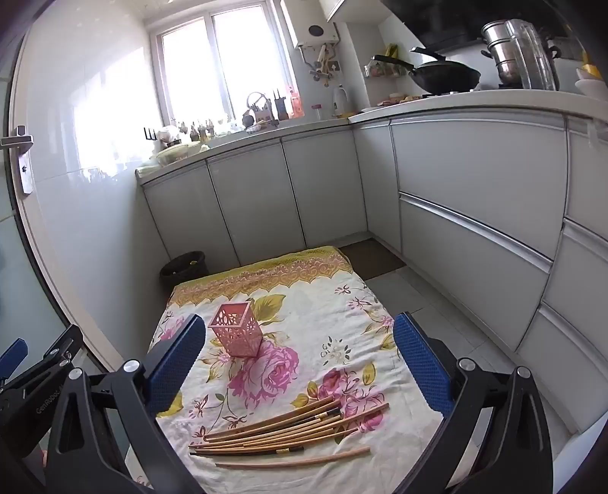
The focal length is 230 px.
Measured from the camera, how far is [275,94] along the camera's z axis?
59.27 inches

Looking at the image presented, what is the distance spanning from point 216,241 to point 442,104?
1.226 metres

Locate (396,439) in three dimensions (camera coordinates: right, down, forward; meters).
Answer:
(0.141, 0.271, 0.236)

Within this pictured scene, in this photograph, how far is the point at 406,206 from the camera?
923mm

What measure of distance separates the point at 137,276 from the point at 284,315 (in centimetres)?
74.0

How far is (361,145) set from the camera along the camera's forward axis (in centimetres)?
112.5

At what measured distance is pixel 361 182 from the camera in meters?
1.291

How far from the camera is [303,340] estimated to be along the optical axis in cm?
48.0

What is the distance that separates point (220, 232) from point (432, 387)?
1.283 meters

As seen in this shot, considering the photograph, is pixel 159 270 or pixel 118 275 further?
pixel 159 270

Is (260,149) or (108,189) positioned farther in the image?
(260,149)

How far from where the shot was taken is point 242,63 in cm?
139.7

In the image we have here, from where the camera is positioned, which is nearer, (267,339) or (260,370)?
(260,370)

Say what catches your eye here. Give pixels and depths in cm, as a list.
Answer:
- flowered cloth [342,304]: 55.3 cm
- pink holder [236,334]: 43.2 cm

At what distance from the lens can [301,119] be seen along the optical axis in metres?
1.565

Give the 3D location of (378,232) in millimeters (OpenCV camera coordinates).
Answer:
(453, -111, 1299)

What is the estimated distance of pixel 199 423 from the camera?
1.037 feet

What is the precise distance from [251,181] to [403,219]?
2.547 feet
